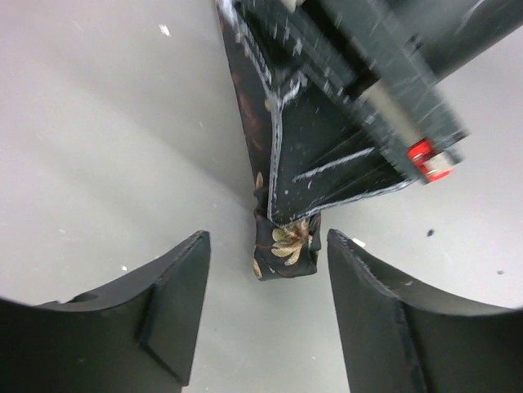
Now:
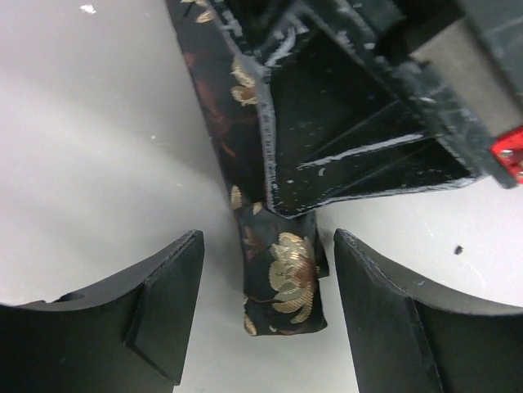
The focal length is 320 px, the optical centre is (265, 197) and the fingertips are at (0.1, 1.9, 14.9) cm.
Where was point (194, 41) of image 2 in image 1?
[240, 67]
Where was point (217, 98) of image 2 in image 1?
[254, 104]
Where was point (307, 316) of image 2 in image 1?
[297, 259]
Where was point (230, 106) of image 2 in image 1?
[263, 110]
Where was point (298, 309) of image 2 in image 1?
[290, 254]
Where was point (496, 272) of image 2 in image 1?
[459, 252]
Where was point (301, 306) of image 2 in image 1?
[292, 252]
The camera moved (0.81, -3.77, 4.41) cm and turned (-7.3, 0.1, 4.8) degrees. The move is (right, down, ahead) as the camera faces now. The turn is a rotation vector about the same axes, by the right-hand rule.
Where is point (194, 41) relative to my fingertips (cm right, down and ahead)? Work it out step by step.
In image 1: (240, 67)
Lens distortion: small
With the camera's turn undone = (240, 67) rotated by (7.3, -0.1, -4.8) degrees = (225, 19)
Disparity in x = 225 - 194 = 31 px
Pixels from centre = 225 - 265 = -40 px
Depth = (focal length * move right - pixels from centre * move ahead) / disparity = (320 * 0.81 - (-40) * 4.41) / 31 = (259.2 - (-176.4)) / 31 = 435.6 / 31 = 14.1 cm
Right of the camera = (x - centre x) * depth / focal length = (194 - 265) * 14.1 / 320 = -3.1 cm
Down from the camera = (y - centre y) * depth / focal length = (41 - 197) * 14.1 / 320 = -6.9 cm
Offset = (right, down, depth) - fingertips = (-3.1, -6.9, 14.1) - (0.1, 1.9, 14.9) = (-3.2, -8.8, -0.8) cm
Is that point where the fingertips would close? no
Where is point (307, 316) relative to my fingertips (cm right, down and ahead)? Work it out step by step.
In image 1: (297, 259)
Lens distortion: small
With the camera's turn undone = (297, 259) rotated by (7.3, -0.1, -4.8) degrees = (299, 215)
Disparity in y = 215 - 316 = -101 px
Pixels from centre = 215 - 197 = 18 px
Depth = (focal length * move down - pixels from centre * move ahead) / disparity = (320 * (-3.77) - 18 * 4.41) / (-101) = (-1206.4 - 79.38) / (-101) = -1285.78 / (-101) = 12.7 cm
Right of the camera = (x - centre x) * depth / focal length = (307 - 265) * 12.7 / 320 = 1.7 cm
Down from the camera = (y - centre y) * depth / focal length = (316 - 197) * 12.7 / 320 = 4.7 cm
Offset = (right, down, depth) - fingertips = (1.7, 4.7, 12.7) - (0.1, 1.9, 14.9) = (1.6, 2.8, -2.2) cm
Is that point where the fingertips would close? maybe
